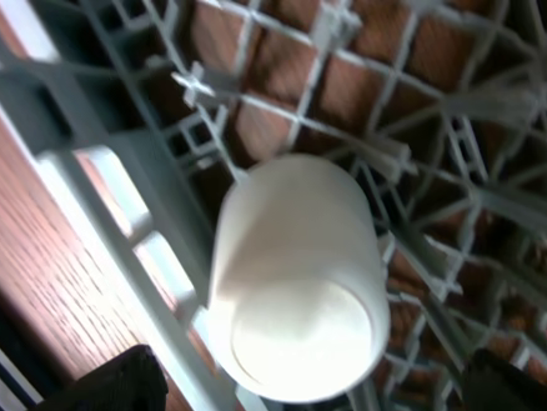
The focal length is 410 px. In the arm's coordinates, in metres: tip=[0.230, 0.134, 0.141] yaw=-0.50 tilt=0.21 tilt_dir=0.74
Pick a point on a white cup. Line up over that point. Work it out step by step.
White cup: at (299, 307)
Going straight down, the gripper lands at: (302, 313)
Gap right in the image ~ -0.001 m
Gap up in the image ~ 0.003 m
Image right, in the arm's axes = (cos(yaw), sin(yaw)) = (cos(-0.50), sin(-0.50)) = (0.878, -0.479)
Image up, in the arm's axes = (-sin(yaw), cos(yaw)) = (0.479, 0.878)
Move = gap right * image right + gap up * image up = -0.001 * (0.878, -0.479) + 0.003 * (0.479, 0.878) = (0.001, 0.003) m
Target = tip + move = (0.230, 0.134) + (0.001, 0.003) = (0.231, 0.137) m
Length of the move = sqrt(0.001**2 + 0.003**2) = 0.003 m
Lined up to begin with (within 0.02 m)? 0.003 < 0.02, so yes
